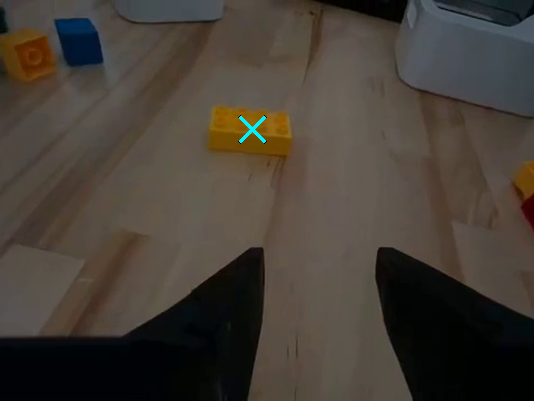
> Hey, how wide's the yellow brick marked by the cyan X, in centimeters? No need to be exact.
4
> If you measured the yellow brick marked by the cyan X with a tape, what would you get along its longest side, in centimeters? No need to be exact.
6
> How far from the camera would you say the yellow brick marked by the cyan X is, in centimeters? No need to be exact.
28
